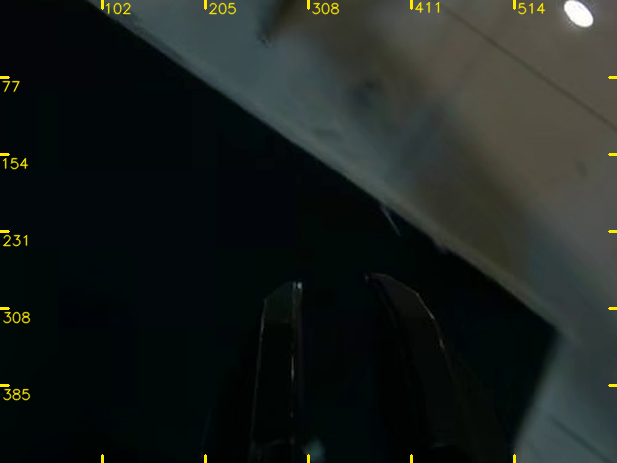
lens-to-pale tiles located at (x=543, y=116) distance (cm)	96.6
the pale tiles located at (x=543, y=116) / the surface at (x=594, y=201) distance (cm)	18.2
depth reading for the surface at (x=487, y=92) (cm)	96.4
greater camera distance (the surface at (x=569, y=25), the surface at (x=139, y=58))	surface at (x=569, y=25)
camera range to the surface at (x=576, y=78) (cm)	101.4
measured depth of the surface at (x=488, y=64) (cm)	98.8
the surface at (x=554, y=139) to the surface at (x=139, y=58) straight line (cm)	76.1
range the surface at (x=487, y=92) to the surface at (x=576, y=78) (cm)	20.4
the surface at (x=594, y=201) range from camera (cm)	92.3
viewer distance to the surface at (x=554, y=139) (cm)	95.3
